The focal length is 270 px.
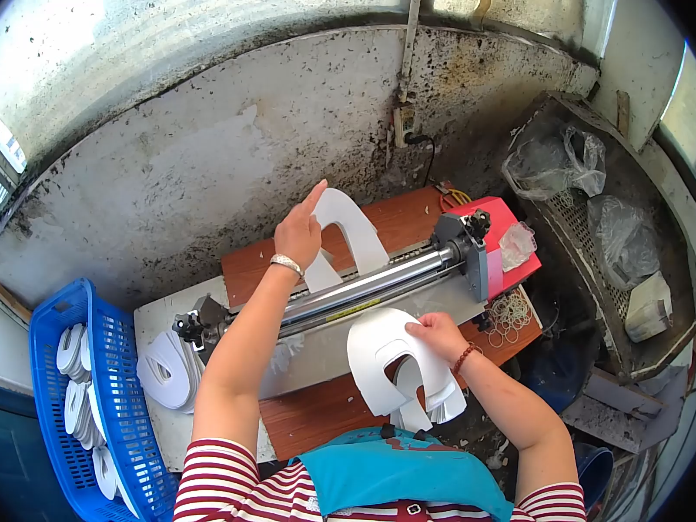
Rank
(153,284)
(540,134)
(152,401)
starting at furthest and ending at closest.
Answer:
(153,284), (540,134), (152,401)

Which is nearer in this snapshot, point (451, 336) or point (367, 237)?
point (451, 336)

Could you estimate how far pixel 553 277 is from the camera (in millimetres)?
1137

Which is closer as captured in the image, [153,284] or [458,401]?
[458,401]

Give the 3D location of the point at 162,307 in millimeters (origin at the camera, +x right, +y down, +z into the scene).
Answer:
(-580, 152, 685)

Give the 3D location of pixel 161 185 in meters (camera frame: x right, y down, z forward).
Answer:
(-0.474, -0.192, 0.542)

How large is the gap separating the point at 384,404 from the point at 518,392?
0.240 meters

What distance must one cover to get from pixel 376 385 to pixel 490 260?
0.318 meters

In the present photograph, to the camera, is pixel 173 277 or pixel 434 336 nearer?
pixel 434 336

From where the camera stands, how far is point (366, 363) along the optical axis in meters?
0.433

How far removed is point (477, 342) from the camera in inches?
25.18

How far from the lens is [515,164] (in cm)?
75.2

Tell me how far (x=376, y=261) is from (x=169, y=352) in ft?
2.007

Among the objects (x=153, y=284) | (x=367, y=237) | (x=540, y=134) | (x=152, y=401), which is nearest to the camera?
(x=367, y=237)

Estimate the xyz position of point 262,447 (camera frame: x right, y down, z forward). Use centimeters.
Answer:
(-20.9, 47.4, 52.7)

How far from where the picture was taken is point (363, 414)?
22.42 inches

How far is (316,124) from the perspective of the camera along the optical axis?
0.620 m

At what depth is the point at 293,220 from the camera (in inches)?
15.65

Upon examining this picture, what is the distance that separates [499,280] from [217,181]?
72.2cm

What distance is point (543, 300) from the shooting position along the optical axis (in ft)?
3.604

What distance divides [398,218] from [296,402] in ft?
1.964

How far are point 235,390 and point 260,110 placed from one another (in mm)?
561

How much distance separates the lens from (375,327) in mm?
459
